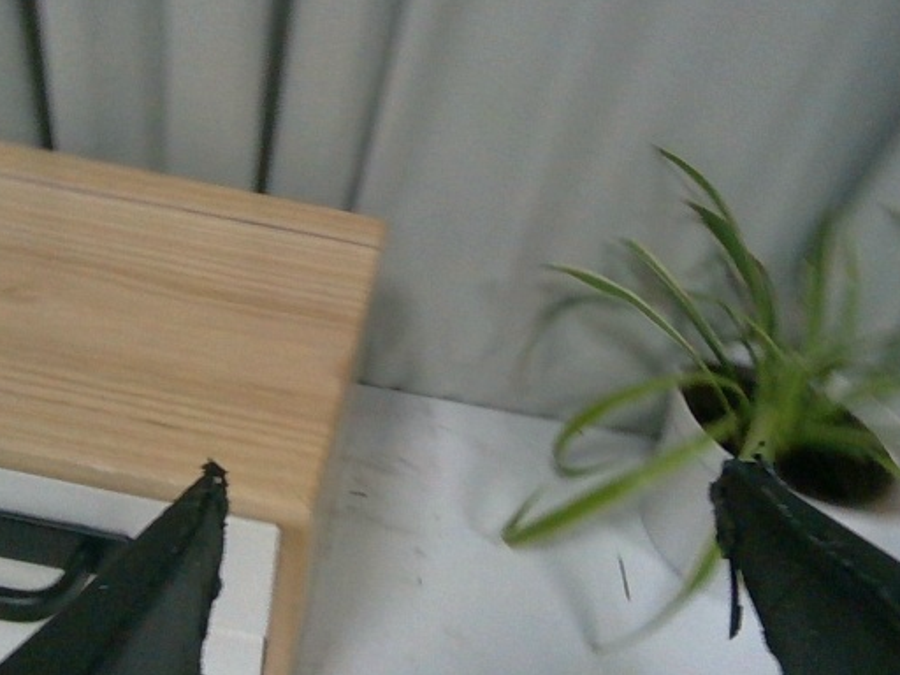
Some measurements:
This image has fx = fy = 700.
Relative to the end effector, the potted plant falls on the right.
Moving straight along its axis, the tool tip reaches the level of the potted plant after 302 mm.
